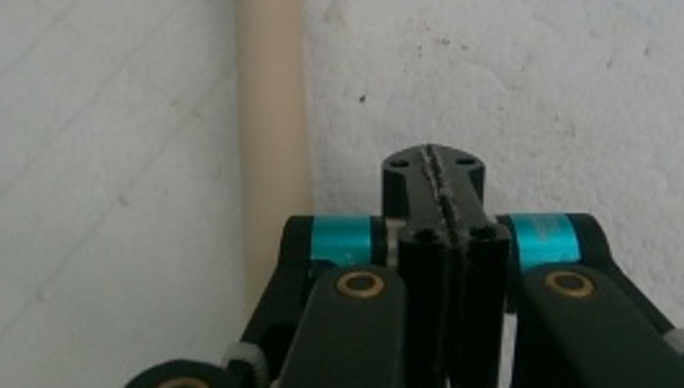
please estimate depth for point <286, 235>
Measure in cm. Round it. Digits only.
8
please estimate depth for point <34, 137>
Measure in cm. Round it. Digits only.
12
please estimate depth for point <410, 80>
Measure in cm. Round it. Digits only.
13
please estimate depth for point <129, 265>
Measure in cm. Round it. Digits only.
11
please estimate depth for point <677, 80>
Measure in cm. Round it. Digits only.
13
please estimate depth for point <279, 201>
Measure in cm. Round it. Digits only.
11
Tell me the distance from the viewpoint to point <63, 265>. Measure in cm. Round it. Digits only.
11
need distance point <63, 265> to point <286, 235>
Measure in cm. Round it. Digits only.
6
